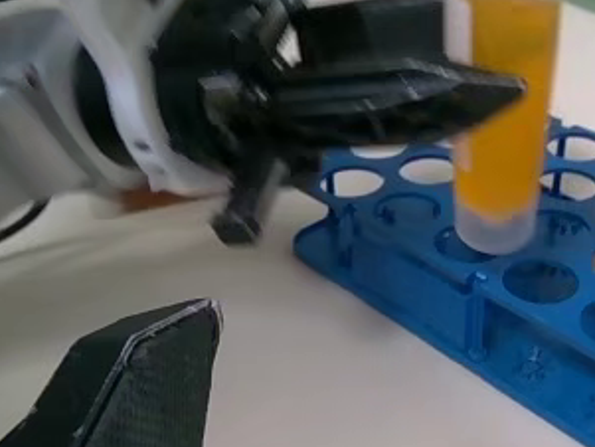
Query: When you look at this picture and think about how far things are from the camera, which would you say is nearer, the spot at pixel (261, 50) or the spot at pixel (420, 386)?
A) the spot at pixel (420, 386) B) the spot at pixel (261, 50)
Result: B
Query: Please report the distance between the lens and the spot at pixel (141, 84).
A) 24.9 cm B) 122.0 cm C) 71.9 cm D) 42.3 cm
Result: A
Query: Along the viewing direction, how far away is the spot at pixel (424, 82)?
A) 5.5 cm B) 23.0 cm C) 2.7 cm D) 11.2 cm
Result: B
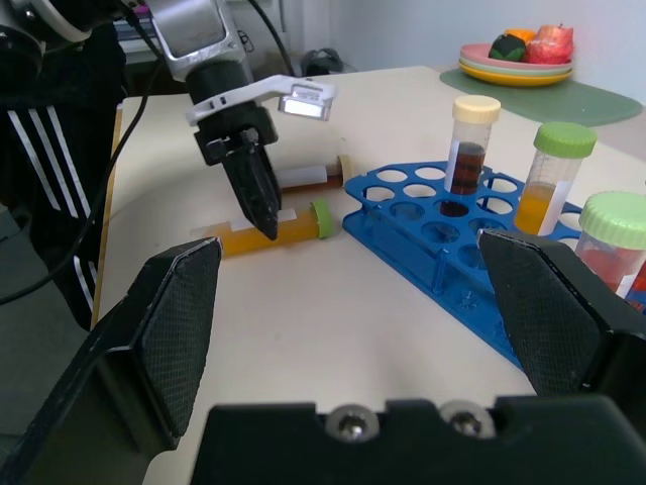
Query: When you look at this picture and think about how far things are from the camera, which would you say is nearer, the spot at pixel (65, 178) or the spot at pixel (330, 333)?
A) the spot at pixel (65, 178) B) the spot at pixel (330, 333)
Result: B
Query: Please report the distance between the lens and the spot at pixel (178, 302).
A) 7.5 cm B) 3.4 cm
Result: A
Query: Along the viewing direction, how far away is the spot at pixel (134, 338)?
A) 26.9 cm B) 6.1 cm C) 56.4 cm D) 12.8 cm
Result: B
